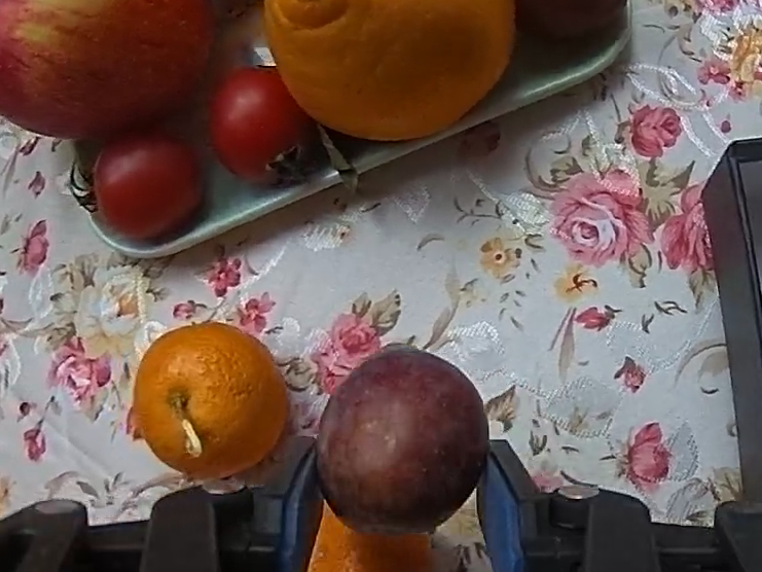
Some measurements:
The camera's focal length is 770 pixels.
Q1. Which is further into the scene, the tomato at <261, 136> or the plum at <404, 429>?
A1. The tomato lies farther out.

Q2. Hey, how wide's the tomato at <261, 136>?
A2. I'd estimate 3.0 cm.

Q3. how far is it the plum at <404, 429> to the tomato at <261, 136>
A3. roughly 11.4 cm

